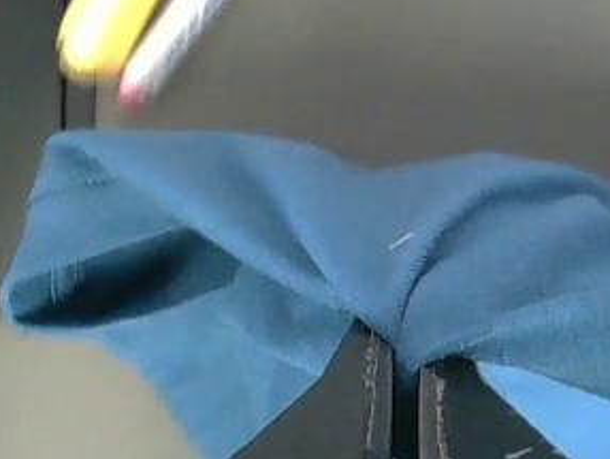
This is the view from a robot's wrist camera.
Question: Depth estimate for the spot at column 491, row 109, please.
Answer: 27.2 centimetres

Question: distance camera the spot at column 284, row 112
Answer: 28.7 centimetres

Question: Does the spot at column 457, row 223 lie farther from the camera than the spot at column 26, row 37?
Answer: no

Question: Depth reading at the spot at column 161, row 35?
Answer: 28.0 centimetres

